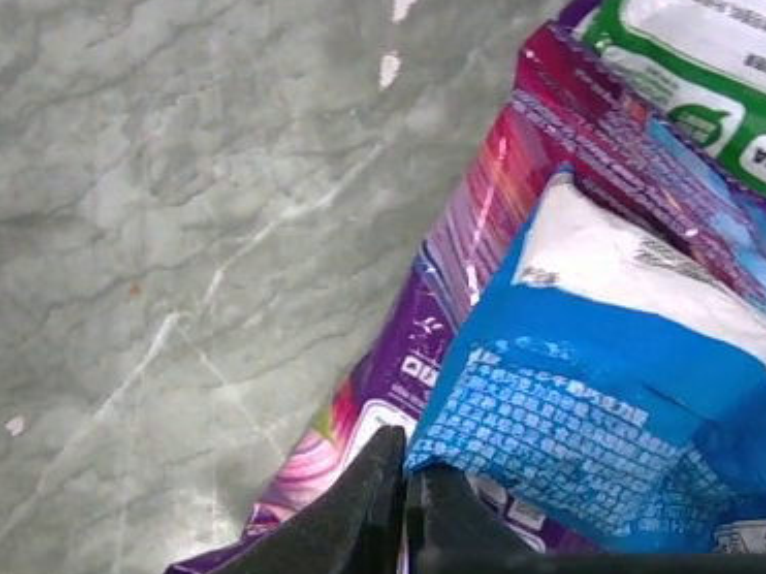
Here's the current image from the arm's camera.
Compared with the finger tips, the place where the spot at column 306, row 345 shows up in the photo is higher.
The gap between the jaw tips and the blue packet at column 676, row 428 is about 5 centimetres.
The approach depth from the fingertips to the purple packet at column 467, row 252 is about 3 centimetres.
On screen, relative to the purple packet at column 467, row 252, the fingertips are lower.
